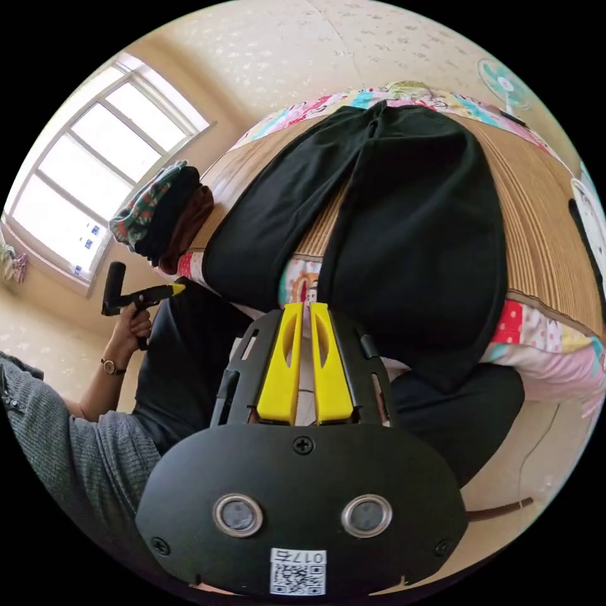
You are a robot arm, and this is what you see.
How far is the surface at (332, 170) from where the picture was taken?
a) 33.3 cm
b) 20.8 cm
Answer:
a)
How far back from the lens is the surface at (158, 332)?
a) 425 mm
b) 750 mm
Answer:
a)
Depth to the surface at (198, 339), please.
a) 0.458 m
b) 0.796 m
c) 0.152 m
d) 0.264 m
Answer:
a)
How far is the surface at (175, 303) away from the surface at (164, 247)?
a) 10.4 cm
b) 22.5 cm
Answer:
b)
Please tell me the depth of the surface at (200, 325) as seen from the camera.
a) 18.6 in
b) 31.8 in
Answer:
a)
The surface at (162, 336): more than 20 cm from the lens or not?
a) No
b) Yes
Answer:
b)
